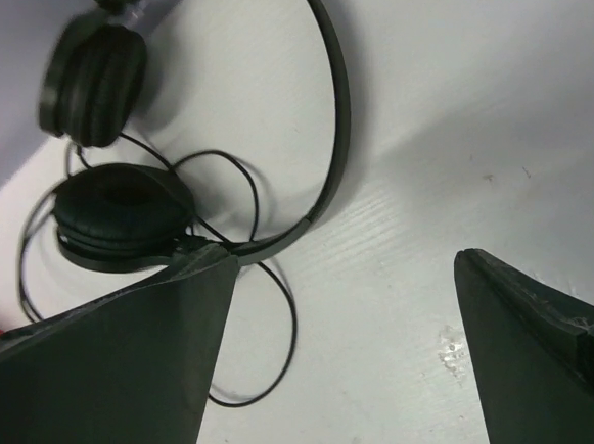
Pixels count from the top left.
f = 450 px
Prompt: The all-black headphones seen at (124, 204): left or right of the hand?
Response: left

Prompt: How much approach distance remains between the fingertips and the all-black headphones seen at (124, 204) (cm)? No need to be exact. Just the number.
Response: 6

